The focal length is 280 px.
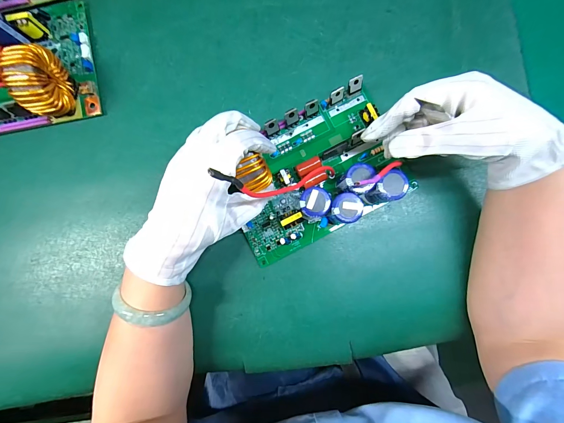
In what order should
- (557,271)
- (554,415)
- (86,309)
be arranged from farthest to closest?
(86,309) > (557,271) > (554,415)

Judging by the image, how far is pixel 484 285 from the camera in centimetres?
29.1

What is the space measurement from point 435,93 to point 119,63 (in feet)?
1.14

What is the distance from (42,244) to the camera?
329mm

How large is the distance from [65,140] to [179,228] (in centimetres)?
21.3

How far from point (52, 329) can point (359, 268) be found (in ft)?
1.16

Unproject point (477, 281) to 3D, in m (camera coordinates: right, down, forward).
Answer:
(0.206, 0.074, 0.300)

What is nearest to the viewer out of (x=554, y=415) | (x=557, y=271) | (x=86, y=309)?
(x=554, y=415)

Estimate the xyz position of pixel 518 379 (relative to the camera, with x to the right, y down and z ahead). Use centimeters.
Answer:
(21.0, 14.9, 25.2)

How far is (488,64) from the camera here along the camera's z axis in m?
0.33

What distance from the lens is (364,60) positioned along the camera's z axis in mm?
333

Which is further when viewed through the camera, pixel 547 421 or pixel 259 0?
pixel 259 0

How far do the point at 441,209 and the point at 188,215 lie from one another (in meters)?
0.28

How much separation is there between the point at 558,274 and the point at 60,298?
1.652 feet

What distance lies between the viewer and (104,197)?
1.083 feet

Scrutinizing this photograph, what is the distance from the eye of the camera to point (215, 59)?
0.33 m

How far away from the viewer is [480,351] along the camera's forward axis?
305mm

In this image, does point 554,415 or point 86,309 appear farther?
point 86,309

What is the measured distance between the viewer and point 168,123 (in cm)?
33.2

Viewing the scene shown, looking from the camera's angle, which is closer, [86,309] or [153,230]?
[153,230]

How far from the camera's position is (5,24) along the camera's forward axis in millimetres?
300

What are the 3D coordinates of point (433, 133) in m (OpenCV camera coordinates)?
(0.125, -0.064, 0.235)

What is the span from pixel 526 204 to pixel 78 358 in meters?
0.48
